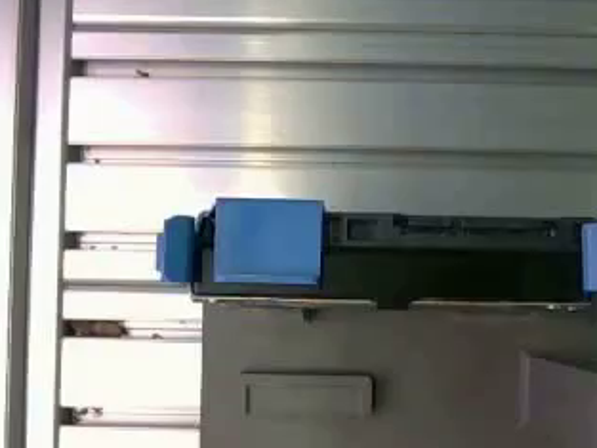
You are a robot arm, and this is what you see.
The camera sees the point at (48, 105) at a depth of 361mm.
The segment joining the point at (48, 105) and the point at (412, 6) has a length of 174mm.
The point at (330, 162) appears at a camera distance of 349mm.
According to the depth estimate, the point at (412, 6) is 353mm from the camera.
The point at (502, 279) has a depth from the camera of 185mm.
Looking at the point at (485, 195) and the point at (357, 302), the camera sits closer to the point at (357, 302).
